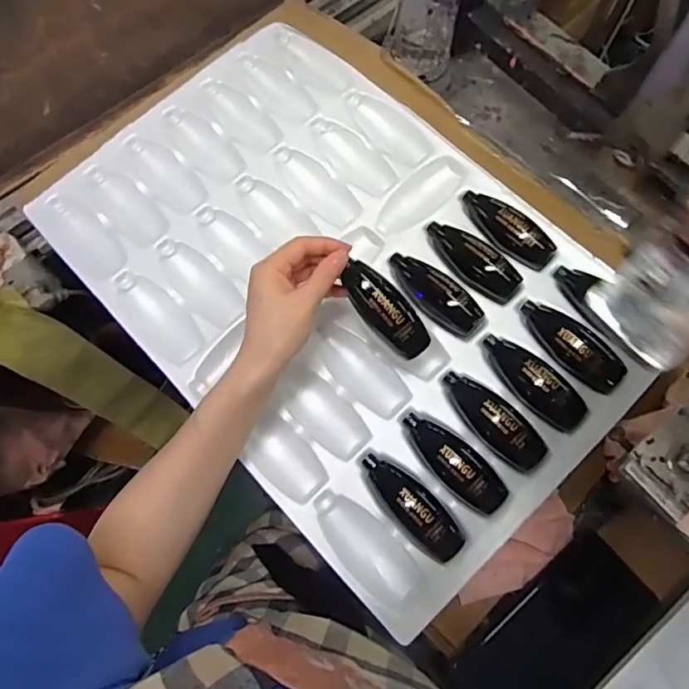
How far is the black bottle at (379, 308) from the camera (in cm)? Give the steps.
Opposite edges: (344, 269), (425, 350)
True size ≈ 9.5 cm
Size in the image = √((425 − 344)² + (350 − 269)²) = 115 px
Focal length ≈ 530 px
Distance = focal length × true size ÷ size in the image = 530 × 9.5 ÷ 115 = 43.8 cm
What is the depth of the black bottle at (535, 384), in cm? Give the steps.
Opposite edges: (487, 336), (579, 425)
True size ≈ 11.0 cm
Size in the image = √((579 − 487)² + (425 − 336)²) = 128 px
Distance = focal length × true size ÷ size in the image = 530 × 11.0 ÷ 128 = 45.5 cm
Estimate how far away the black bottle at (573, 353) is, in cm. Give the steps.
Opposite edges: (521, 304), (619, 383)
True size ≈ 10.8 cm
Size in the image = √((619 − 521)² + (383 − 304)²) = 126 px
Distance = focal length × true size ÷ size in the image = 530 × 10.8 ÷ 126 = 45.4 cm
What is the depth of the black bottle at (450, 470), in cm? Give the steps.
Opposite edges: (406, 414), (499, 507)
True size ≈ 10.9 cm
Size in the image = √((499 − 406)² + (507 − 414)²) = 132 px
Distance = focal length × true size ÷ size in the image = 530 × 10.9 ÷ 132 = 43.8 cm
